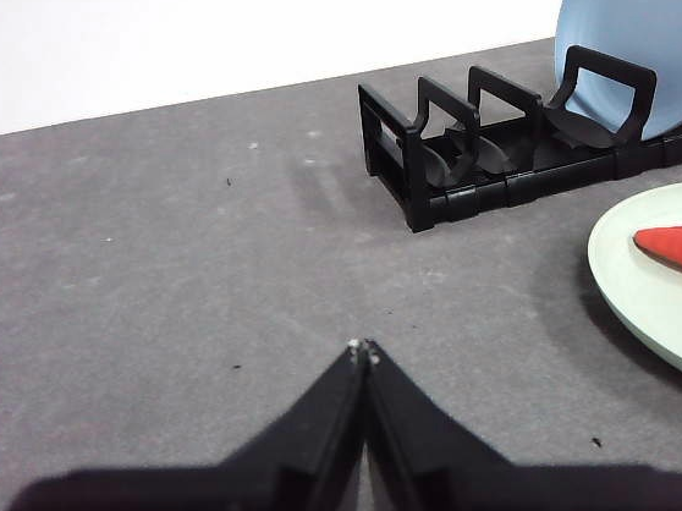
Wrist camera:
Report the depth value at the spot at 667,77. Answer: The spot at 667,77 sits about 41.9 cm away.
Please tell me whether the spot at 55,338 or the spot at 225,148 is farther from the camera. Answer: The more distant is the spot at 225,148.
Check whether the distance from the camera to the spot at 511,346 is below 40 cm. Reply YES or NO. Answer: YES
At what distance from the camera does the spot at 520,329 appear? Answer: 30.0 cm, roughly.
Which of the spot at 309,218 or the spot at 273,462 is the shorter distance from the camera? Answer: The spot at 273,462 is closest.
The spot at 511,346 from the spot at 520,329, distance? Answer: Best guess: 1.5 cm.
